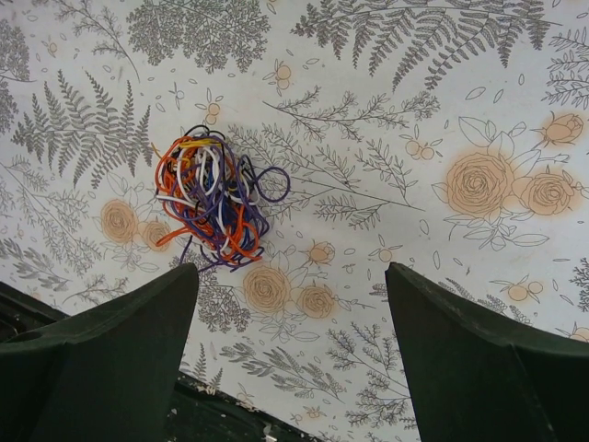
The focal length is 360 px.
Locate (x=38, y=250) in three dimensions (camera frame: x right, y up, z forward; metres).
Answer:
(-0.254, -0.026, 0.353)

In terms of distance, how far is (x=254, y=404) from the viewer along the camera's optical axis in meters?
0.312

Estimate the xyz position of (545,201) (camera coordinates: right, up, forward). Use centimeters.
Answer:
(15.8, 1.5, 22.6)

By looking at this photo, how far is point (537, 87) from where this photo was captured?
21.7cm

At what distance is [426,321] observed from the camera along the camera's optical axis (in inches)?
4.15

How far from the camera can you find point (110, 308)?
0.095 m

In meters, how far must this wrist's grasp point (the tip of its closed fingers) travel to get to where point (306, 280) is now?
0.133

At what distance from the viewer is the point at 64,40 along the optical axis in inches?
12.00

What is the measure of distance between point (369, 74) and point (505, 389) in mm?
221

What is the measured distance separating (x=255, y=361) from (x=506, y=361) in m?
0.265

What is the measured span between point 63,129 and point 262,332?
25.2 centimetres

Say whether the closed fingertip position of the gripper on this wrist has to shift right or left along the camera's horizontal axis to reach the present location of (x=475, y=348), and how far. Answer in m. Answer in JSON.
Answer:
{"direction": "right", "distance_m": 0.040}

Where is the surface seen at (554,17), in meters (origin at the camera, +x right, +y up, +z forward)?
(0.152, 0.122, 0.210)

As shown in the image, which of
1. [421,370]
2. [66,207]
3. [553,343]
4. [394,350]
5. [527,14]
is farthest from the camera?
[66,207]

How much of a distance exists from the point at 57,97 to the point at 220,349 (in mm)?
265

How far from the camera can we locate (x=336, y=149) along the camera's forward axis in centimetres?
25.7

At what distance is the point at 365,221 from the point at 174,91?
0.592 ft

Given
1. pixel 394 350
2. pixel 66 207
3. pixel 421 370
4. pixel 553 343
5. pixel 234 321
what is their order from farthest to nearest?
pixel 66 207 → pixel 234 321 → pixel 394 350 → pixel 421 370 → pixel 553 343

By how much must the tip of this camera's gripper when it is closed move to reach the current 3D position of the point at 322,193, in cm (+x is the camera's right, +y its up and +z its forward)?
(2.2, 4.2, 11.6)

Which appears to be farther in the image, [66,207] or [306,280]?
[66,207]

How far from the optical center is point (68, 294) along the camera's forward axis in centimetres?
35.1

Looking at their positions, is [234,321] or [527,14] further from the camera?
[234,321]

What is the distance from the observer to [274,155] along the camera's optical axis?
0.270 metres

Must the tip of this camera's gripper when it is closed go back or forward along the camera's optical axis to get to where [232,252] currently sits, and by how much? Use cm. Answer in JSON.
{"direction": "forward", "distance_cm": 10.6}

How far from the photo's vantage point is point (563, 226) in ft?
0.740

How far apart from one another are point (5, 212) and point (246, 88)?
0.929 ft
